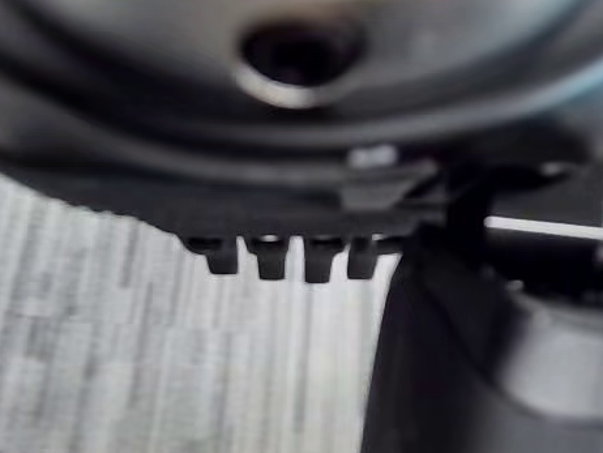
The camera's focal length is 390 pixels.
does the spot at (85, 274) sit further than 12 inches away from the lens yep
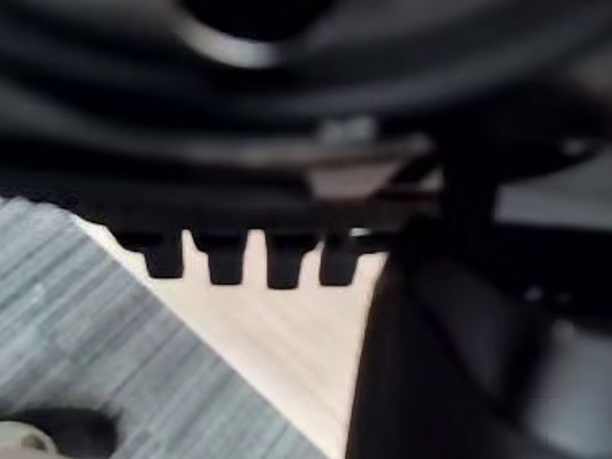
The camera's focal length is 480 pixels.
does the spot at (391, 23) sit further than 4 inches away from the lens nope
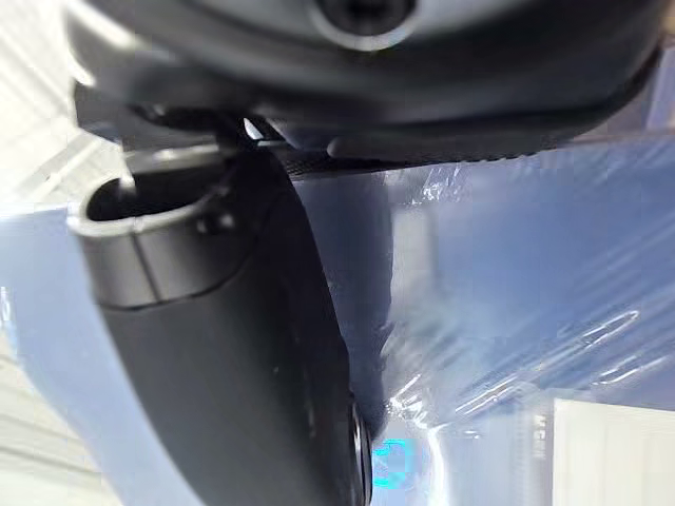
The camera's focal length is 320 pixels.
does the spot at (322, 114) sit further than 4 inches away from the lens nope
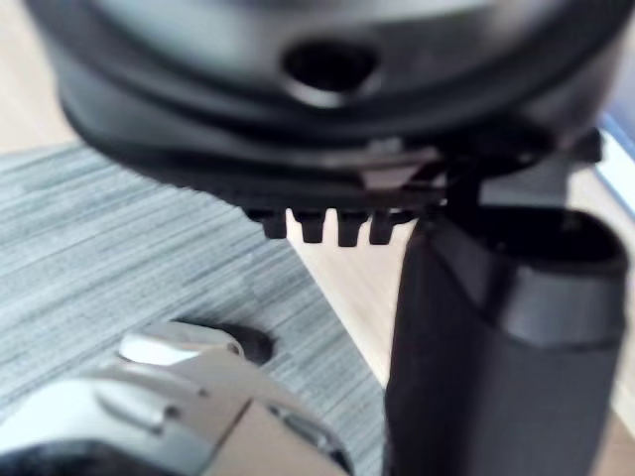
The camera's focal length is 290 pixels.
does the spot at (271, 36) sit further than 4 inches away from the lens nope
